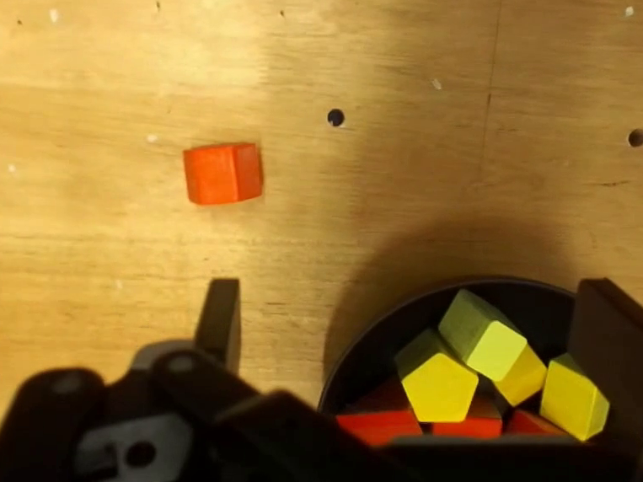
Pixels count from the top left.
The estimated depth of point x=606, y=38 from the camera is 32 cm.
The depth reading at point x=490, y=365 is 32 cm.
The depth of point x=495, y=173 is 34 cm.
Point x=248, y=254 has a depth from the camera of 35 cm.
